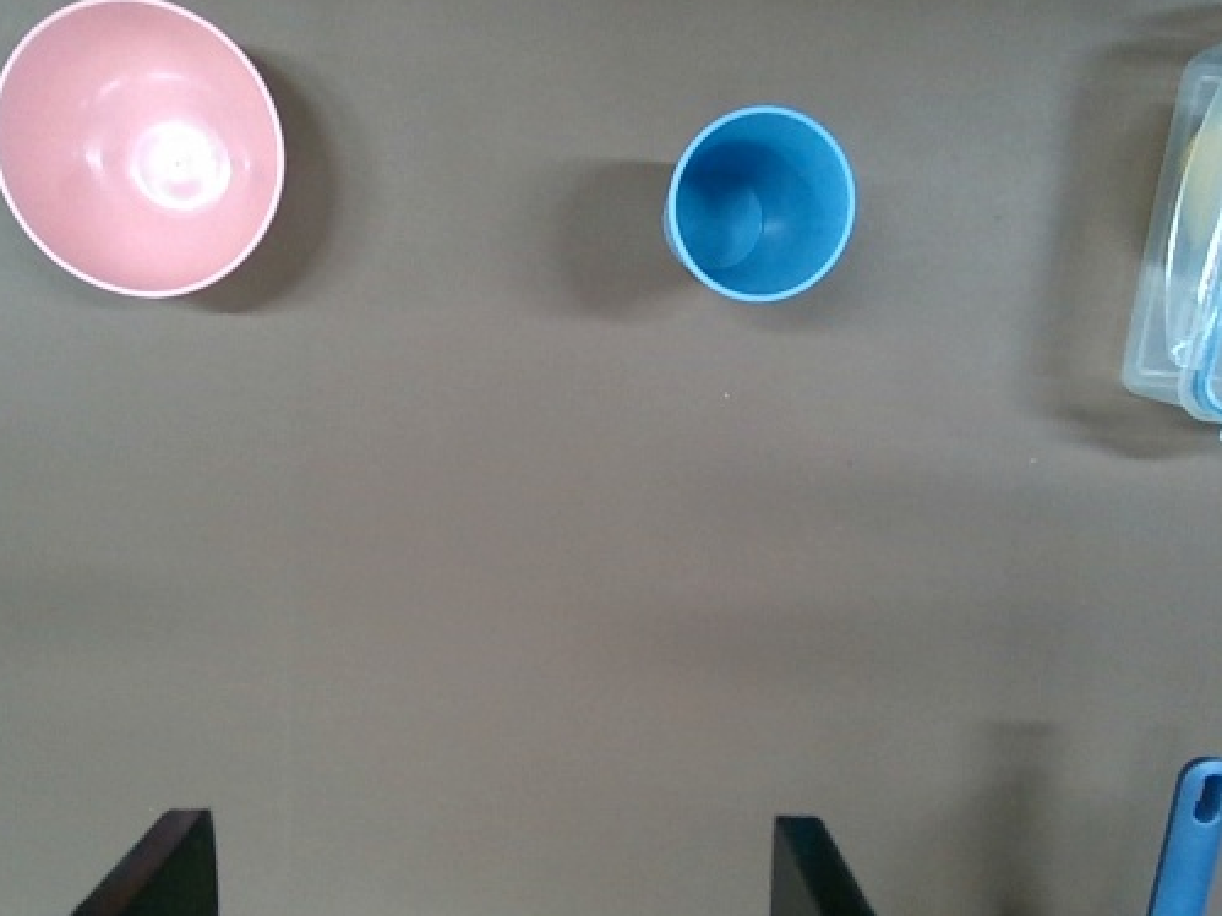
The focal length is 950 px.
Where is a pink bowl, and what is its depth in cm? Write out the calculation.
Position in the image: (133, 121)
Edges: (39, 243), (234, 48)
Size in pixels = √((234 - 39)² + (243 - 48)²) = 276 px
Real size ≈ 13.4 cm
Depth = focal length × real size / size in pixels = 950 × 13.4 / 276 = 46.1 cm
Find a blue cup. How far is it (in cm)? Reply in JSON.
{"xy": [760, 206], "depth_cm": 51.3}
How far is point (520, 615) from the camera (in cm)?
56.0
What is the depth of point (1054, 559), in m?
0.572
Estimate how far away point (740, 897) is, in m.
0.613
